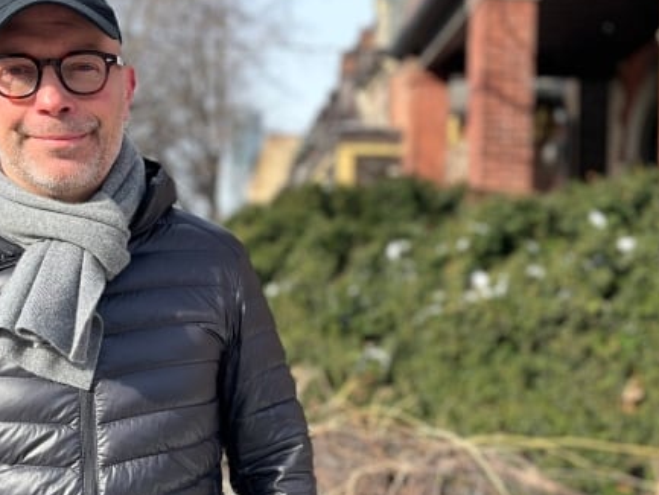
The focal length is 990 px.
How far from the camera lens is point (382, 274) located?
710 centimetres

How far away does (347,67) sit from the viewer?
107 ft

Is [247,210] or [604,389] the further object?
[247,210]

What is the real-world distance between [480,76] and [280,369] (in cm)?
830

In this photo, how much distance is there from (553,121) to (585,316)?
11.1m

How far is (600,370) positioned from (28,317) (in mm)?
4263

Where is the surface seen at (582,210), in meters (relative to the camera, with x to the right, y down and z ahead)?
(1.58, -0.23, 6.29)

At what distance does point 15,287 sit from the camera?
1.77m

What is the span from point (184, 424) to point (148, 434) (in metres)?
0.08

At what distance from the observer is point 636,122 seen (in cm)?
1265

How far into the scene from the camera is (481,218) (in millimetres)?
6725

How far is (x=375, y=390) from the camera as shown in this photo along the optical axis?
6158 mm

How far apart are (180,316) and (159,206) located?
0.77 feet

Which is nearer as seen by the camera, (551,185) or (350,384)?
(350,384)

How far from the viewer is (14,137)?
1.85 meters

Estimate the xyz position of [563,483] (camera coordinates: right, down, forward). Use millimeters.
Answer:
(1206, 1217, 5187)

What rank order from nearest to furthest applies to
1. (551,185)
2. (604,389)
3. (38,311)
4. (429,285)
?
(38,311) → (604,389) → (429,285) → (551,185)

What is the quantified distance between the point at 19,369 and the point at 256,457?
0.53 metres

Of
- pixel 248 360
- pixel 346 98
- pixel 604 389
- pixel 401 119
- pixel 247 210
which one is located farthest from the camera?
pixel 346 98

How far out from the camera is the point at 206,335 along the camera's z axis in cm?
194

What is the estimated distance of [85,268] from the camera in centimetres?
181

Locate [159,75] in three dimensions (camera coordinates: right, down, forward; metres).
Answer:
(-2.62, -2.65, 15.03)

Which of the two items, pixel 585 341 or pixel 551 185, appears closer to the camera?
pixel 585 341
